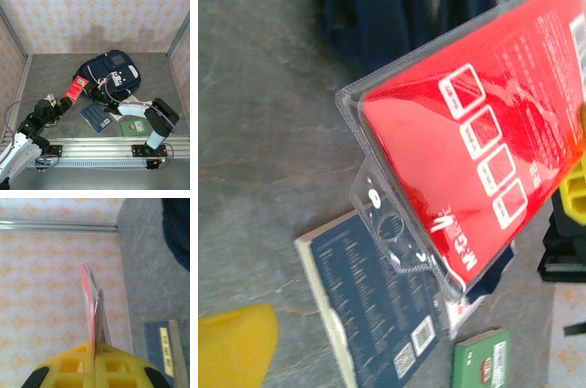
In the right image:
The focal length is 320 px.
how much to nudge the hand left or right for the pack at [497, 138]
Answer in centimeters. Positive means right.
2.5

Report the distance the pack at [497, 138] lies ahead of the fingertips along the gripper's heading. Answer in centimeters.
5.2

